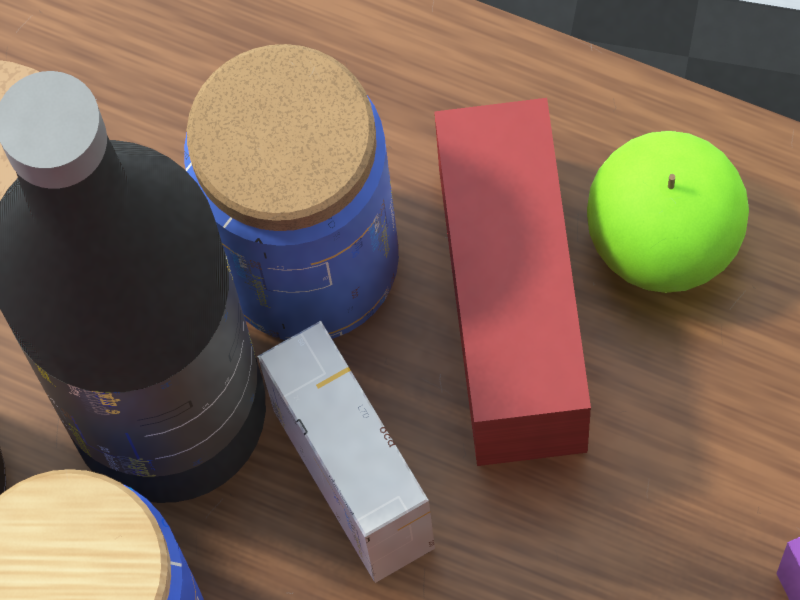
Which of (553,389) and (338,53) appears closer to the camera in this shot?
(553,389)

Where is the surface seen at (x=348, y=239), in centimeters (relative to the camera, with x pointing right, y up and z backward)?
(-1.8, 2.1, -105.2)

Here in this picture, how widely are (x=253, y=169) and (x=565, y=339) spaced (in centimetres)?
13.8

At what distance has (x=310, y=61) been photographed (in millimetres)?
1035

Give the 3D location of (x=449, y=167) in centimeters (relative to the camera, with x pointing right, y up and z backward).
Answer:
(1.8, 4.9, -110.4)

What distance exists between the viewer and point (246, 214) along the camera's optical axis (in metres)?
1.020

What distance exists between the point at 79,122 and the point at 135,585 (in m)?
0.209

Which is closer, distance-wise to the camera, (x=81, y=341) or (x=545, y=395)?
(x=81, y=341)

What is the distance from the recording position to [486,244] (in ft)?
3.588

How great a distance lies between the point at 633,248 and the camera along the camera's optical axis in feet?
3.635

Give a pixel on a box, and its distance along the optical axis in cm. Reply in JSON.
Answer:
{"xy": [348, 451], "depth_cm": 105.8}

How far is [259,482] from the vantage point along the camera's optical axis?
1.133 m

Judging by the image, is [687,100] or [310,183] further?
[687,100]

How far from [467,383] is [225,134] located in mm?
152

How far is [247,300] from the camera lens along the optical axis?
1.114 meters

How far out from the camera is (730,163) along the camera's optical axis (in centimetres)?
112.2

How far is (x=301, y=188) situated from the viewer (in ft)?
3.347

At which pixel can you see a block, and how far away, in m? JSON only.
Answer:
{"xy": [513, 282], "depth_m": 1.089}

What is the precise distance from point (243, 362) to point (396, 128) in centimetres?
15.6
